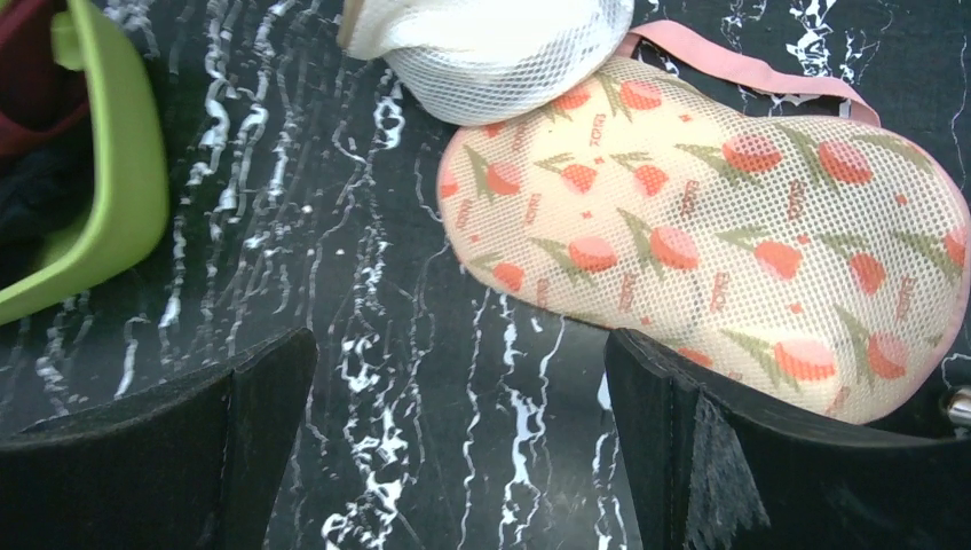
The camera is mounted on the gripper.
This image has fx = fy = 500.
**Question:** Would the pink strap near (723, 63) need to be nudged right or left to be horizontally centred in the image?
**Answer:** Left

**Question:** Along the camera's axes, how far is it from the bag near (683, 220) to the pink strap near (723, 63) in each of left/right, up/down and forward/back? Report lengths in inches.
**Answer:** Right by 2.1 in; up by 4.5 in; forward by 2.4 in

